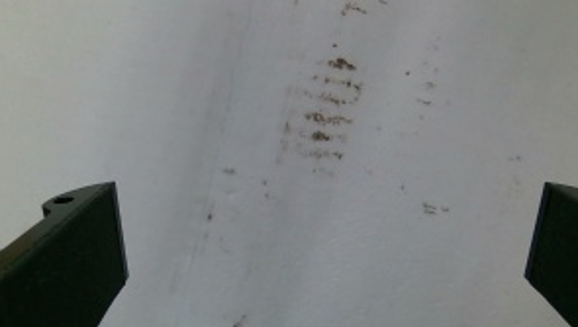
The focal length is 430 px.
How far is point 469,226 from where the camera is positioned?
10.24 inches

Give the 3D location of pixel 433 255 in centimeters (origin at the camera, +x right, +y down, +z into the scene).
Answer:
(9.0, 5.8, 26.2)

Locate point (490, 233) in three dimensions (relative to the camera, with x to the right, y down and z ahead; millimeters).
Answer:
(124, 44, 259)

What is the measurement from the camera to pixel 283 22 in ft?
0.865

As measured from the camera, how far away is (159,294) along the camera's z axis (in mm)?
274

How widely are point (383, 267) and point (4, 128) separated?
0.260m

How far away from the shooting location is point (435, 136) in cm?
26.0

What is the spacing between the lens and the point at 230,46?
0.266 metres

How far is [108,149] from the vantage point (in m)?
0.272

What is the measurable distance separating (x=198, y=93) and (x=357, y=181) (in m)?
0.113

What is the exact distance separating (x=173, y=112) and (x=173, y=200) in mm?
56

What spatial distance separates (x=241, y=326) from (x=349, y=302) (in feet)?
0.235

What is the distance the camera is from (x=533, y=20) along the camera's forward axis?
0.254 m

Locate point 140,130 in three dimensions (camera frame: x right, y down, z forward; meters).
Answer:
(-0.094, -0.021, 0.271)

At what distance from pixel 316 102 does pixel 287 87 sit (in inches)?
0.80

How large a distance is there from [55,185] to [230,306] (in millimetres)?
138

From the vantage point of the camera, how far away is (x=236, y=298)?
0.887 feet

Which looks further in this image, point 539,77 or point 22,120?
point 22,120

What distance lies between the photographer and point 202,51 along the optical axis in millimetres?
267
